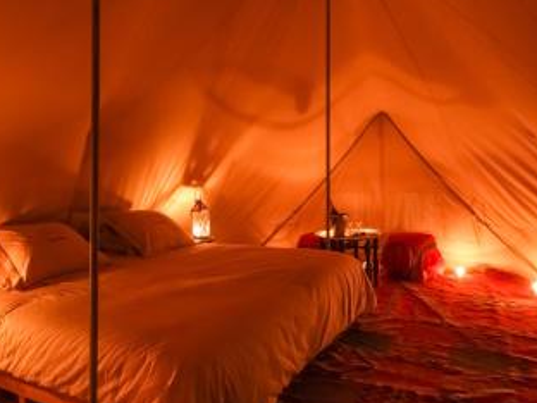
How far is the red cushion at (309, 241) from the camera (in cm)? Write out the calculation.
Endpoints: (297, 241), (322, 242)
Real size ≈ 28.2 cm
Size in the image = √((322 - 297)² + (242 - 241)²) = 25 px
Focal length ≈ 480 px
Depth = focal length × real size / size in the image = 480 × 28.2 / 25 = 541.4 cm
